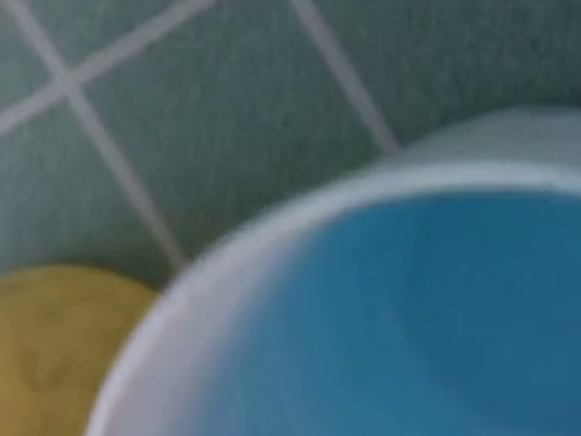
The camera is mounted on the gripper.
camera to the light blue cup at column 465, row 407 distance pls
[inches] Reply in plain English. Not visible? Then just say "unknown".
Around 7.7 in.

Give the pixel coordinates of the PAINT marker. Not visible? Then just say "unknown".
unknown

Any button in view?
No

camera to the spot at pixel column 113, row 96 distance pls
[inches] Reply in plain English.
The camera is 8.1 in from the spot at pixel column 113, row 96.

